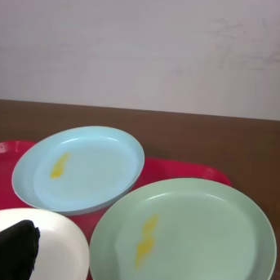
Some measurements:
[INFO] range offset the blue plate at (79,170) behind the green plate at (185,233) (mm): 116
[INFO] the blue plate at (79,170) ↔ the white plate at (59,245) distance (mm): 134
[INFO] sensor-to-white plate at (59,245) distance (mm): 297
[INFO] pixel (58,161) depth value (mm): 432
